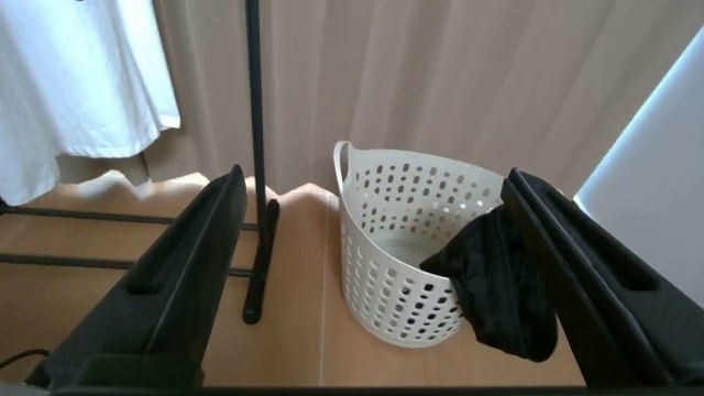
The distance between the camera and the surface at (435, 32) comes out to 84.6 cm.
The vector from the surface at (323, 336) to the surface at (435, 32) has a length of 76.9 cm.
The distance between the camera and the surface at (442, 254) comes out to 67.1 cm.
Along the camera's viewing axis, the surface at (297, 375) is 77.9 cm out.
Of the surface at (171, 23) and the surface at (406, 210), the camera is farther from the surface at (406, 210).
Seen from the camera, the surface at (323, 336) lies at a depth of 85.6 cm.
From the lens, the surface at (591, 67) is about 91.1 cm away.
